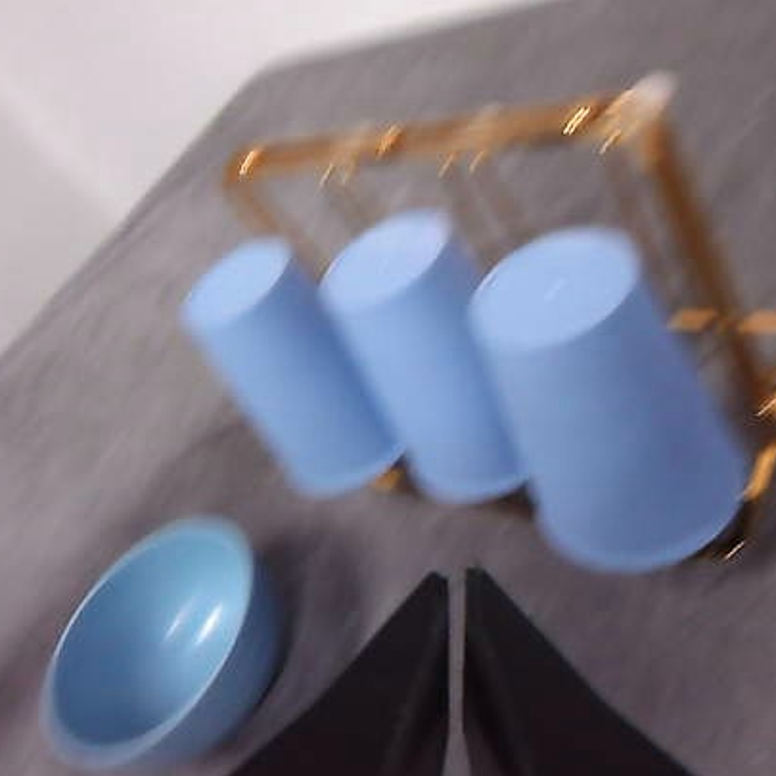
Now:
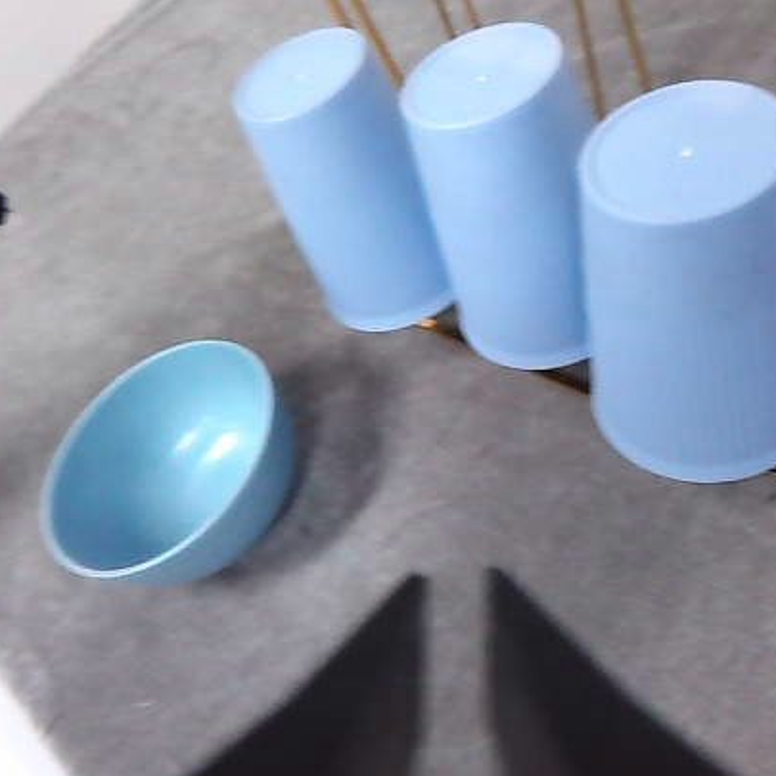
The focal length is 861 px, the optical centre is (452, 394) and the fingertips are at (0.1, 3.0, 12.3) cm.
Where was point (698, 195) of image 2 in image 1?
[570, 318]
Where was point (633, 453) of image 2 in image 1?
[585, 552]
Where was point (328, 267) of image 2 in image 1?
[285, 440]
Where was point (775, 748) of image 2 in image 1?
out of view
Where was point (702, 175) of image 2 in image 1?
[570, 302]
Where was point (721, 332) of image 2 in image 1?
[622, 426]
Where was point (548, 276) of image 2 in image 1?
[478, 412]
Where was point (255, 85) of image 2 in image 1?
[200, 299]
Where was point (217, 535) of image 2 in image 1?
[214, 700]
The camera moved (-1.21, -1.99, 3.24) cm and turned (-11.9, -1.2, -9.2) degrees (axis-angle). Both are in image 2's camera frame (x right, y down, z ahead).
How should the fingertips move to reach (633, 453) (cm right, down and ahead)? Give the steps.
Match in image 1: (585, 552)
Lens distortion: small
Corrected for the turn = (585, 552) rotated by (11.9, 1.2, 9.2) degrees = (588, 393)
Parallax in y = 393 - 453 = -60 px
Pixels from centre = 393 - 394 = -1 px
Depth = (focal length · move down - pixels from centre · move ahead) / parallax = (861 · (-1.99) - (-1) · 3.24) / (-60) = (-1713.39 - (-3.24)) / (-60) = -1710.15 / (-60) = 28.5 cm
Right of the camera = (x - centre x) · depth / focal length = (633 - 452) · 28.5 / 861 = 6.0 cm
Down from the camera = (y - centre y) · depth / focal length = (453 - 394) · 28.5 / 861 = 2.0 cm
From the fingertips = (right, down, depth) - fingertips = (6.0, 2.0, 28.5) - (0.1, 3.0, 12.3) = (5.9, -1.0, 16.2) cm
Would closing now pinch that exact spot? no
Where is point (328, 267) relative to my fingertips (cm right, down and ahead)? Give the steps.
Match in image 1: (285, 440)
Lens distortion: small
Corrected for the turn = (285, 440) rotated by (11.9, 1.2, 9.2) degrees = (311, 235)
Parallax in y = 235 - 267 = -32 px
Pixels from centre = 235 - 394 = -159 px
Depth = (focal length · move down - pixels from centre · move ahead) / parallax = (861 · (-1.99) - (-159) · 3.24) / (-32) = (-1713.39 - (-515.16)) / (-32) = -1198.23 / (-32) = 37.4 cm
Right of the camera = (x - centre x) · depth / focal length = (328 - 452) · 37.4 / 861 = -5.4 cm
Down from the camera = (y - centre y) · depth / focal length = (267 - 394) · 37.4 / 861 = -5.5 cm
From the fingertips = (right, down, depth) - fingertips = (-5.4, -5.5, 37.4) - (0.1, 3.0, 12.3) = (-5.5, -8.5, 25.1) cm
Would closing now pinch that exact spot? no
